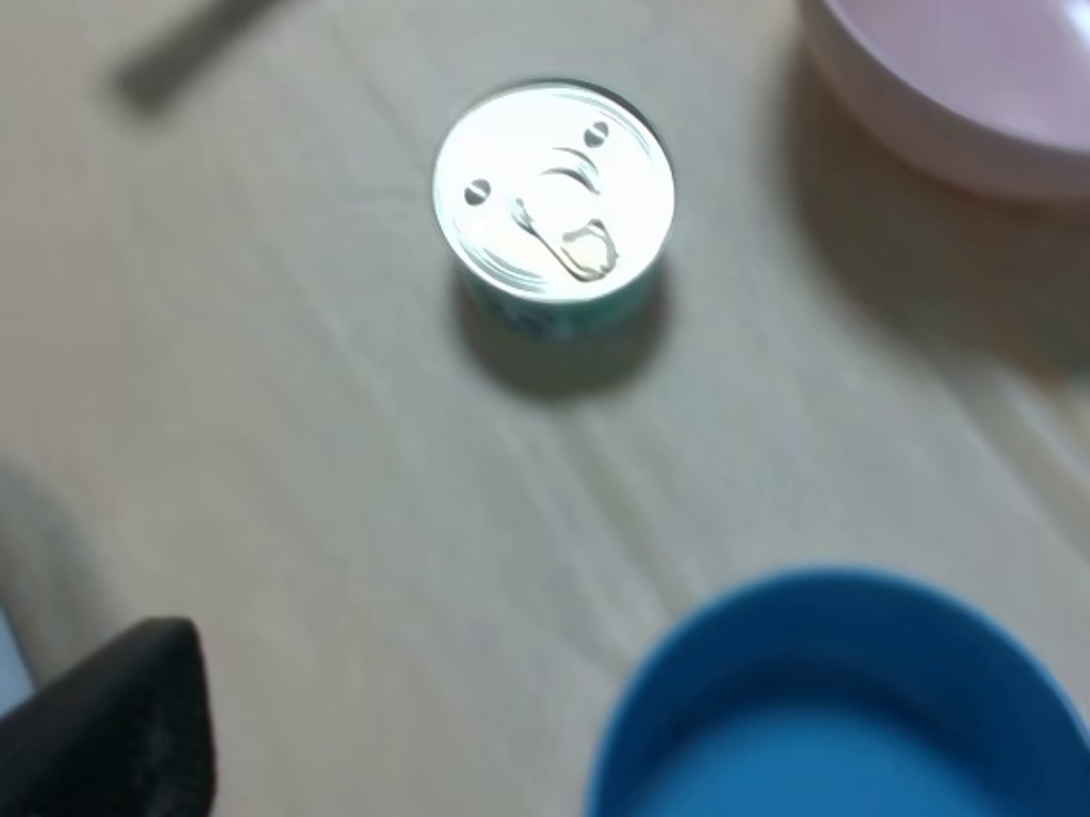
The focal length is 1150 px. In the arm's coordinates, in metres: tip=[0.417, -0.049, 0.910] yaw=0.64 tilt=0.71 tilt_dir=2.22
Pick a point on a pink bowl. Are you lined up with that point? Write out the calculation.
Pink bowl: at (1044, 50)
Going straight down, the gripper lands at: (641, 742)
Error right in the picture ≈ 0.130 m
Error up in the picture ≈ 0.208 m
Picture right, in the arm's axes = (cos(yaw), sin(yaw)) = (cos(0.64), sin(0.64)) = (0.802, 0.597)
Picture up, in the arm's axes = (-sin(yaw), cos(yaw)) = (-0.597, 0.802)
Move = error right × picture right + error up × picture up = 0.130 × (0.802, 0.597) + 0.208 × (-0.597, 0.802) = (-0.020, 0.244) m
Goal = tip + move = (0.417, -0.049) + (-0.020, 0.244) = (0.397, 0.195) m
Length of the move = √((-0.020)² + 0.244²) = 0.245 m
Lined up (within 0.02 m)? 0.245 ≥ 0.02, so no
